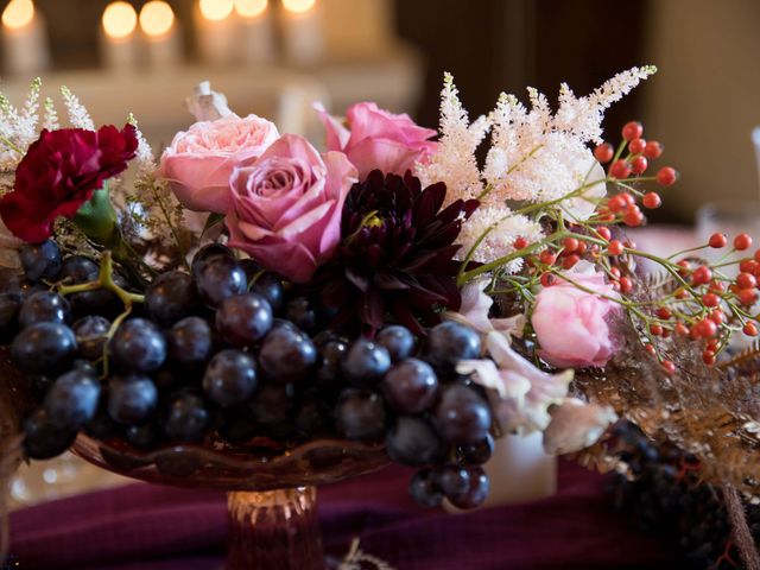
Input: Work out how far the feathery white flower spike located at (x=456, y=149) is from the camera's viewpoint.
A: 83 centimetres
B: 58 centimetres
Output: B: 58 centimetres
Input: To grasp the dark burgundy dahlia located at (x=396, y=254), what opening width is needed?
A: 12 centimetres
B: 3 centimetres
C: 6 centimetres
Output: C: 6 centimetres
Input: Could a parallel gripper set to 1 centimetre close around the feathery white flower spike located at (x=456, y=149)?
A: Yes
B: No
Output: B: No
